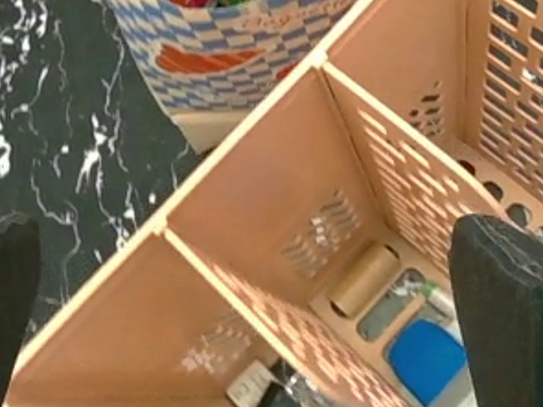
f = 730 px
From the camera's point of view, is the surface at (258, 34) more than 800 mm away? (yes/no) no
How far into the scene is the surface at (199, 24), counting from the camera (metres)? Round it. about 0.29 m
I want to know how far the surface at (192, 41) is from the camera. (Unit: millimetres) about 316 mm
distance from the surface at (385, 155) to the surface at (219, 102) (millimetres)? about 154 mm
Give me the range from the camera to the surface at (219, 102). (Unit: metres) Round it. about 0.43 m
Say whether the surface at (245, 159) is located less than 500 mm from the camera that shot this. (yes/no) yes
